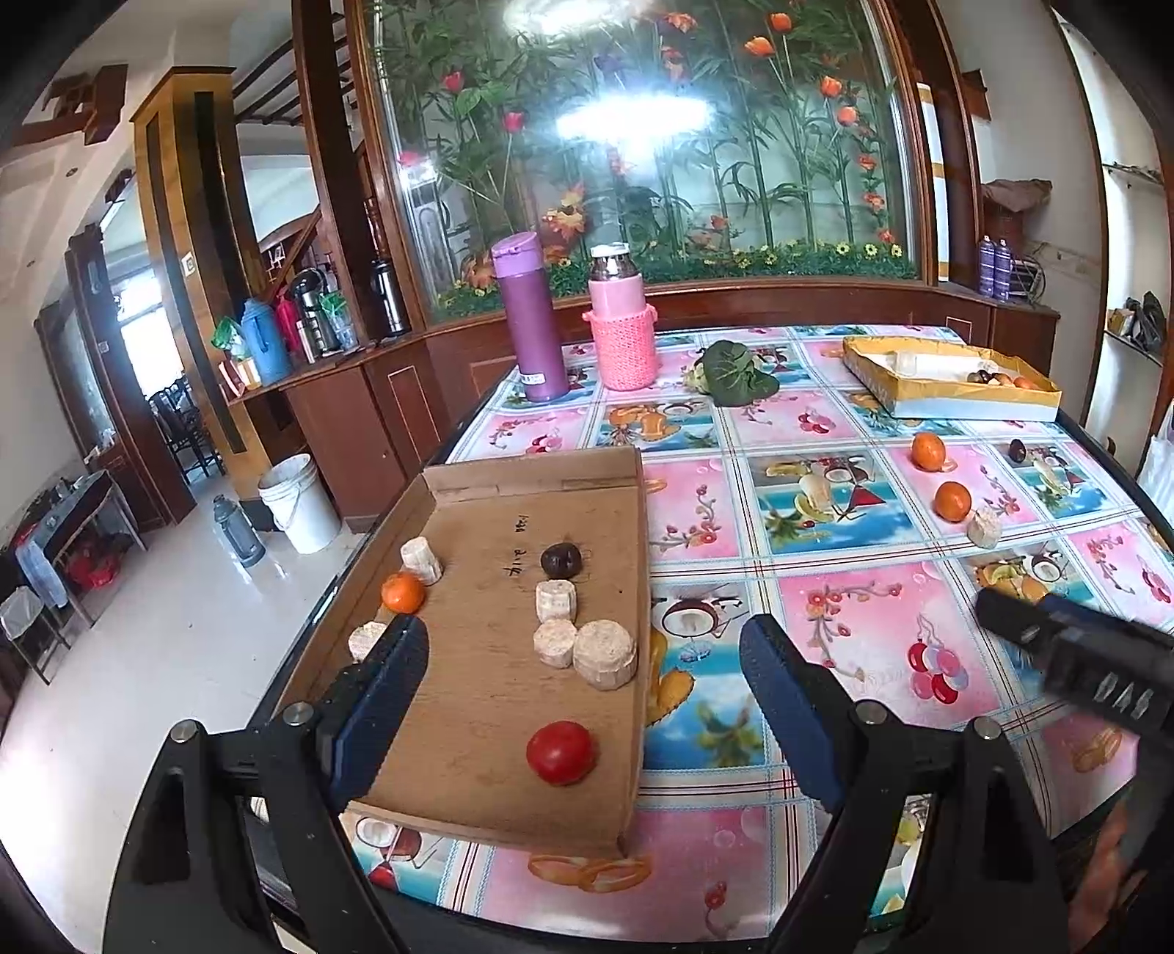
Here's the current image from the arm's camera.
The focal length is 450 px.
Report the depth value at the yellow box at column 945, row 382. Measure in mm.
355 mm or so.
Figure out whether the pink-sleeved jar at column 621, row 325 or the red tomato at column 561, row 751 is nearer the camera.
Going with the red tomato.
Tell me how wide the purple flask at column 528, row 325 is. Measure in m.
0.060 m
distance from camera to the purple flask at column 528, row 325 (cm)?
Roughly 54.1 cm.
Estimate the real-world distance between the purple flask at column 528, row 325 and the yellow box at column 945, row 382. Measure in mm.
Straight line: 500 mm.
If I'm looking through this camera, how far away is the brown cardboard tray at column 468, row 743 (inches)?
Depth: 8.3 in.
